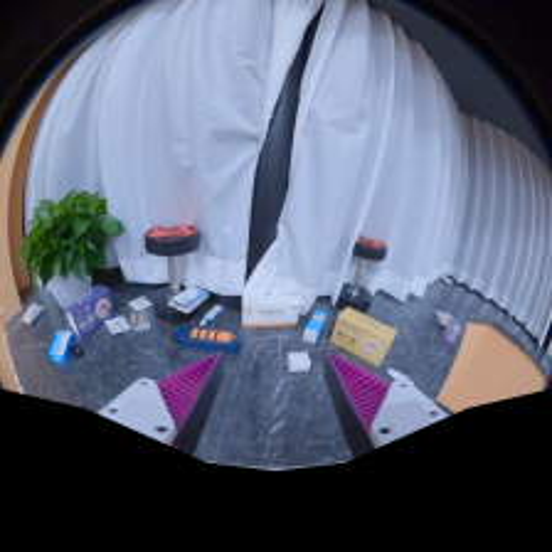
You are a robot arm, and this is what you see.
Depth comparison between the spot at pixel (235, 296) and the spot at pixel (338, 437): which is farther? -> the spot at pixel (235, 296)
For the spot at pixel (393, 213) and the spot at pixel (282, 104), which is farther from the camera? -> the spot at pixel (393, 213)
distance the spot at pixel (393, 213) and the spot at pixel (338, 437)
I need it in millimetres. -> 759 mm
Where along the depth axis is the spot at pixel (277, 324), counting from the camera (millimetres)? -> 655 mm
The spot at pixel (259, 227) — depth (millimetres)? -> 606 mm
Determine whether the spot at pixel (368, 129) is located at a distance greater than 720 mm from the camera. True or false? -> false
